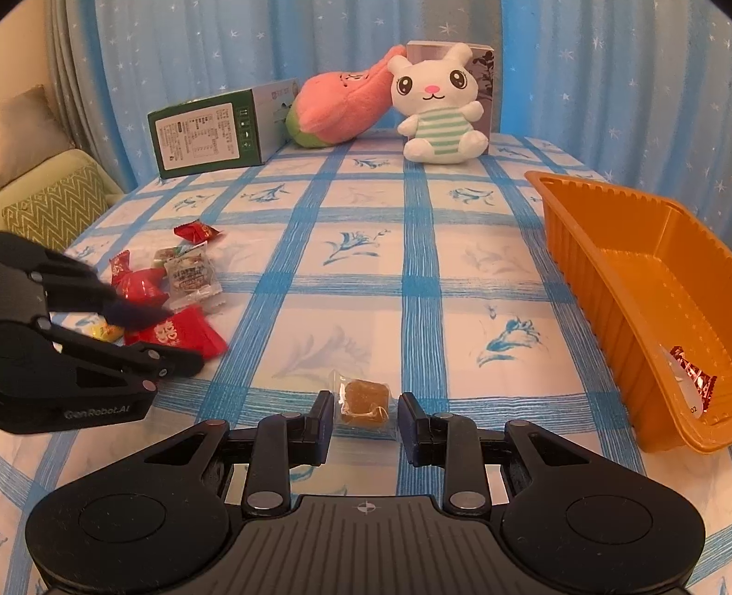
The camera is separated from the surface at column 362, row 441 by 16.7cm.
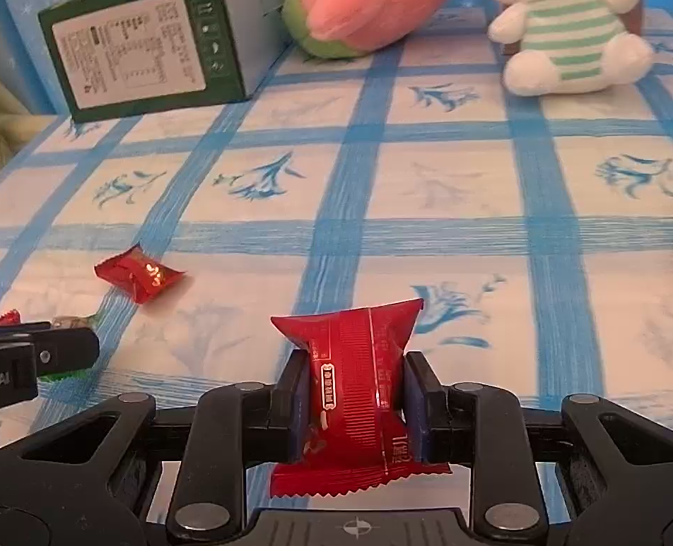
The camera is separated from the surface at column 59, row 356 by 19.6cm.
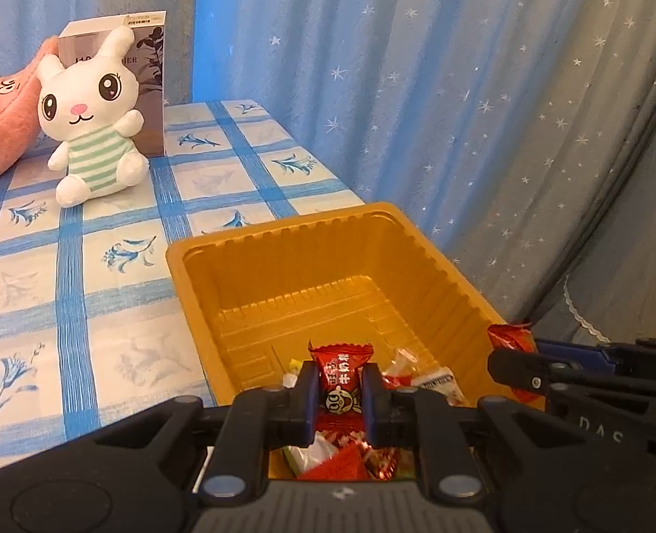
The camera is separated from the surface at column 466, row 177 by 95.6cm.
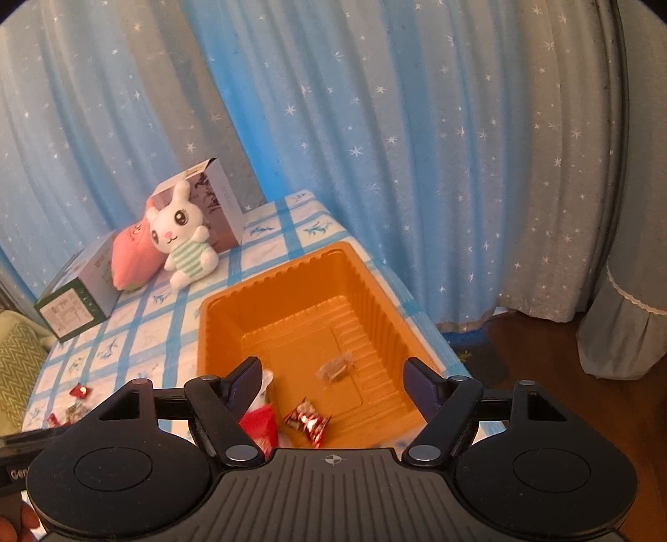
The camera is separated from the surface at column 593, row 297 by 96.6cm.
